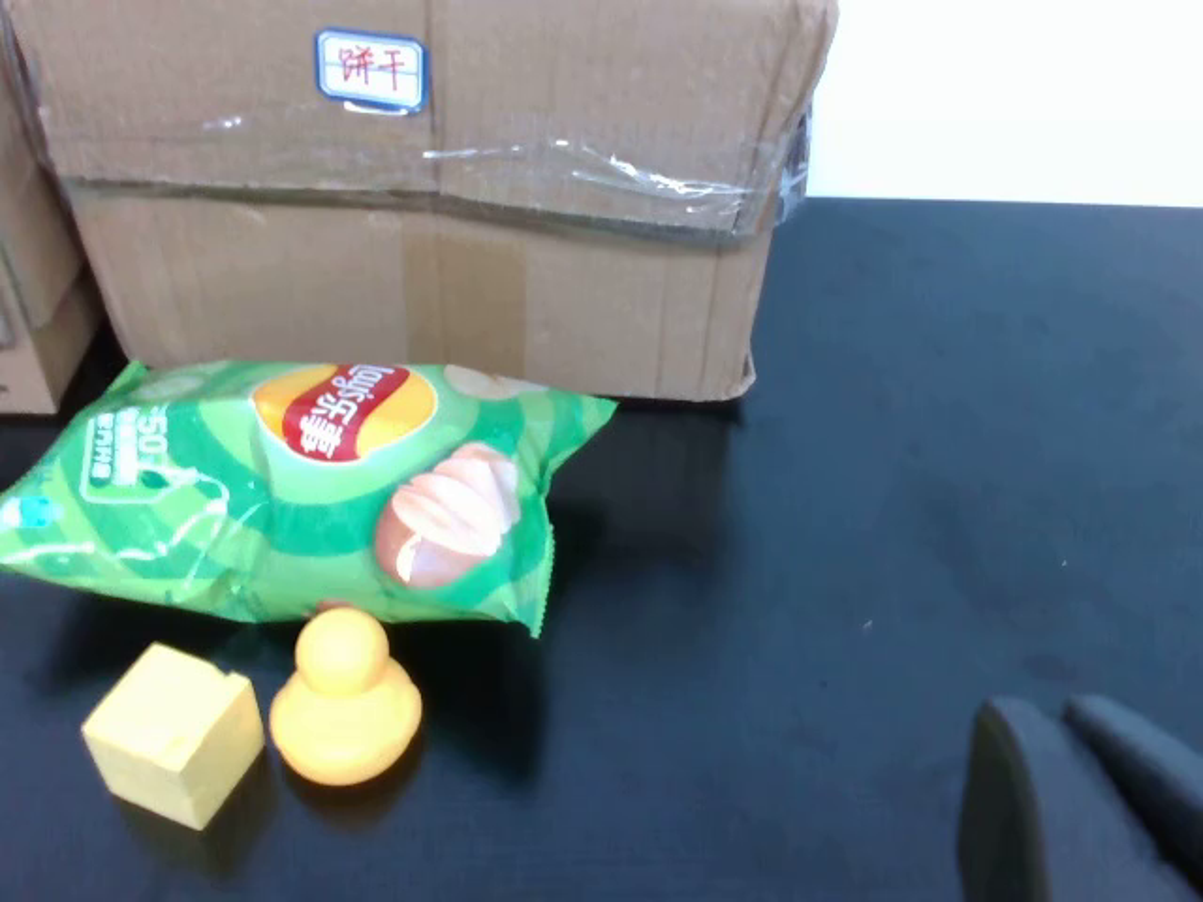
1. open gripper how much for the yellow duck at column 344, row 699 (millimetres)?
Roughly 44 mm.
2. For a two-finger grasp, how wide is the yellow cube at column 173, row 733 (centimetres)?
Roughly 4.8 cm.
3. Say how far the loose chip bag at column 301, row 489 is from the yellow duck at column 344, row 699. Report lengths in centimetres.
Roughly 7.2 cm.
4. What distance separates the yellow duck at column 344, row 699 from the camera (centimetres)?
Roughly 36.2 cm.
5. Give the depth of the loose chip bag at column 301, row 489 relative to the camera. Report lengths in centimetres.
Roughly 38.3 cm.
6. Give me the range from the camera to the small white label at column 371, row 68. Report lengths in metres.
Roughly 0.402 m.
